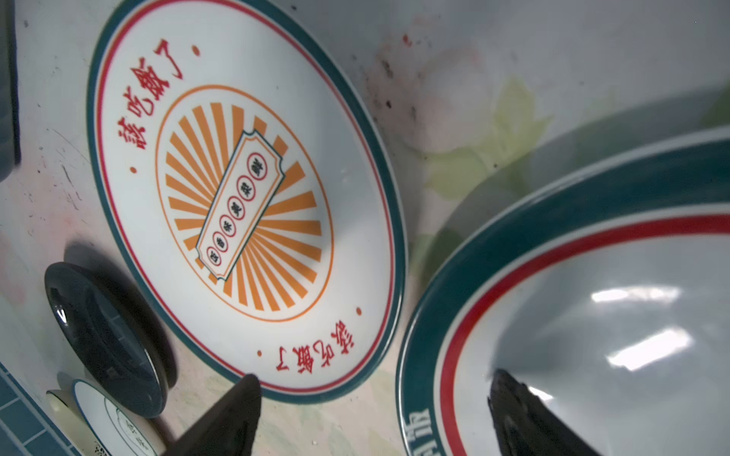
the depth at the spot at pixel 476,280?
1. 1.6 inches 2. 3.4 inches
2
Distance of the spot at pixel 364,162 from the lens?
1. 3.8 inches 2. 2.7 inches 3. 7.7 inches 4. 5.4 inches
1
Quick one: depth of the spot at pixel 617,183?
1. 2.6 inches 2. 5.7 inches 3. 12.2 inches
1
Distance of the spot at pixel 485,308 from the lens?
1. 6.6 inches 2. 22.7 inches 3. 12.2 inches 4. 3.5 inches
4
